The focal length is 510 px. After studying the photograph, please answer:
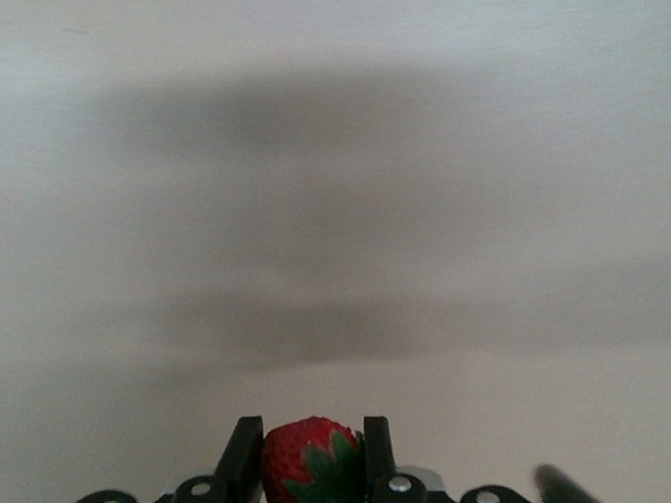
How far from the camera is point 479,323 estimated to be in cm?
22.9

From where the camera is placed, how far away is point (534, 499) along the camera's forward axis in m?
0.257

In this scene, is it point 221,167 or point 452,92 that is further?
point 221,167

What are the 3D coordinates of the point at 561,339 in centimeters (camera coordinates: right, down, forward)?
(10.3, 4.0, 22.6)

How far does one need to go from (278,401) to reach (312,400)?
18 millimetres

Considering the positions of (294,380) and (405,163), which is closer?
(405,163)

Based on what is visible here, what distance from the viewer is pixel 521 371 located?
0.234 m

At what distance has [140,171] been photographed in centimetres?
22.4

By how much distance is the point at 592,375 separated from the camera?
0.757ft

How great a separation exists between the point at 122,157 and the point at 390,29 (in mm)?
126

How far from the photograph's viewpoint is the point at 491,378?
0.238 meters

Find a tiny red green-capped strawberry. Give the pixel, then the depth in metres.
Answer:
(311, 474), 0.136 metres

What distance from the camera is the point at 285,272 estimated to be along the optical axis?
23.2cm

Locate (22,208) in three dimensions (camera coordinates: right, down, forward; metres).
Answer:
(-0.146, -0.020, 0.238)

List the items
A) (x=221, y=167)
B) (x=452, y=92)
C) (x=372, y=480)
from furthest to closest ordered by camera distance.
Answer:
(x=221, y=167)
(x=452, y=92)
(x=372, y=480)

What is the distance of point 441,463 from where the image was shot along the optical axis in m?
0.258

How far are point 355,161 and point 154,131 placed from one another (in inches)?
3.42

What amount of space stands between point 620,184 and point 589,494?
0.162 meters
